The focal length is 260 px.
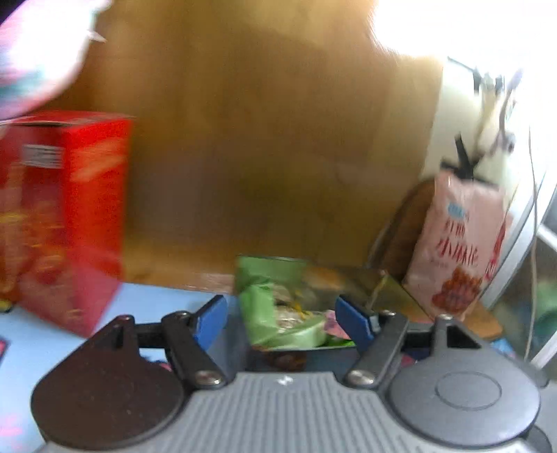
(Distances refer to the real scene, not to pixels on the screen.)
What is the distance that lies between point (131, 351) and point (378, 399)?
0.07m

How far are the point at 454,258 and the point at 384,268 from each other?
0.376 ft

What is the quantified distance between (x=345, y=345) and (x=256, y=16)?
0.30m

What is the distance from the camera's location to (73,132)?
0.12 meters

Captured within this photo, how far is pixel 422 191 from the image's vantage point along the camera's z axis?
344 millimetres

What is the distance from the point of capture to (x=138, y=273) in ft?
0.92

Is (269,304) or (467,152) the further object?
(467,152)

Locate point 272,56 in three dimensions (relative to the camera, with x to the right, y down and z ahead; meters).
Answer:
(-0.013, -0.176, 0.206)

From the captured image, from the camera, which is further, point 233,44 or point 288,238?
point 288,238

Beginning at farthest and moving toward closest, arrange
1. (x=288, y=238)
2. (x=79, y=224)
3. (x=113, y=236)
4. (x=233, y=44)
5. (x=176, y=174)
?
(x=288, y=238) → (x=176, y=174) → (x=113, y=236) → (x=233, y=44) → (x=79, y=224)

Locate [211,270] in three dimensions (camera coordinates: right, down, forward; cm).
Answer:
(-9.4, 4.0, 32.0)

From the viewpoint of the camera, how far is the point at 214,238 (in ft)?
0.99

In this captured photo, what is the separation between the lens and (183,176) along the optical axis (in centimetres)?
25.2

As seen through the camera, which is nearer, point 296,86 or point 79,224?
point 79,224

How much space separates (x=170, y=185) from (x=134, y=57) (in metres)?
0.14

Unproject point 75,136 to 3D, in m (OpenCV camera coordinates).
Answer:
(-0.138, -0.067, 0.118)

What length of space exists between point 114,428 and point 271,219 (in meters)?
0.28

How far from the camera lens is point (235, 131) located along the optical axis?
0.24 metres

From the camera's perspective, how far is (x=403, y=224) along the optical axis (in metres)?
0.36

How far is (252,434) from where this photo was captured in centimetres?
4.2

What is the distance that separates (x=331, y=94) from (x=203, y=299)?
0.27 meters

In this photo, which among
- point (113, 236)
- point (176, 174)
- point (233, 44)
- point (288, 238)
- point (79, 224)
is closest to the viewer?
point (79, 224)

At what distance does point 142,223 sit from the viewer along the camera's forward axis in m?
0.26
